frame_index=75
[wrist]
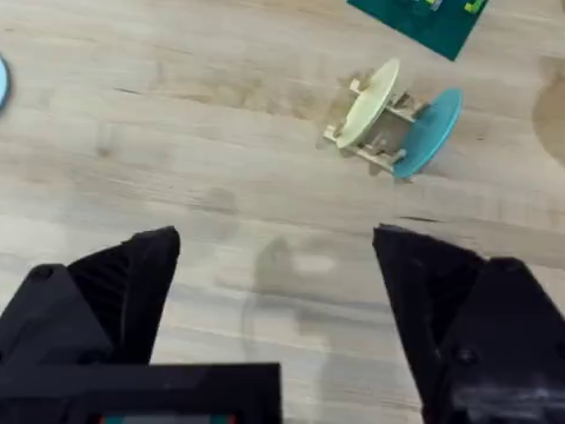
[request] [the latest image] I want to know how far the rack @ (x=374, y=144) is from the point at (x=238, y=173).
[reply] Looks like 0.176 m.
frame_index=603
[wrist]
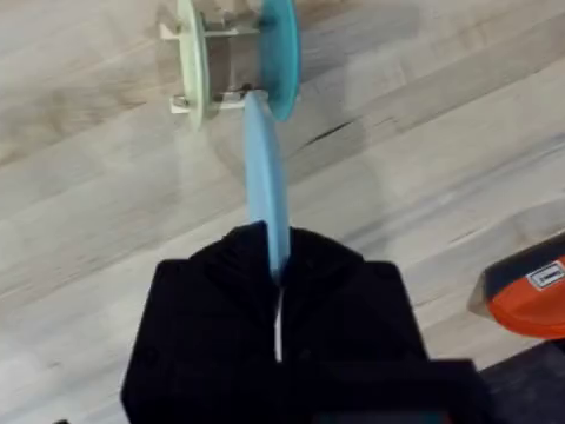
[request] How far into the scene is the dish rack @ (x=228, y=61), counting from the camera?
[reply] The dish rack @ (x=228, y=61) sits about 0.419 m away.
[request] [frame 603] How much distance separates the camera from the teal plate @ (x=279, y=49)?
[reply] It's about 0.348 m away.
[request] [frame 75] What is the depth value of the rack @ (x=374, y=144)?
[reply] 0.545 m or so.
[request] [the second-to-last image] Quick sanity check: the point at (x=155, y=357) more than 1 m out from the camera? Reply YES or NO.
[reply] NO.
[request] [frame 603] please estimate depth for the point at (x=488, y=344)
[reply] Roughly 0.528 m from the viewpoint.
